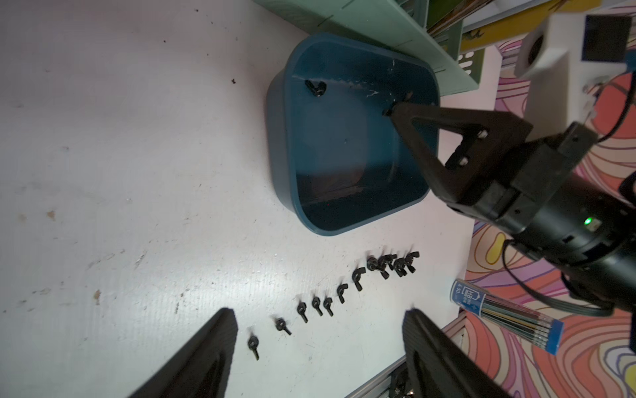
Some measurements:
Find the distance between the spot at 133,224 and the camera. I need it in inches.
7 inches
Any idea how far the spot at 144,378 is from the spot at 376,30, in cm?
36 centimetres
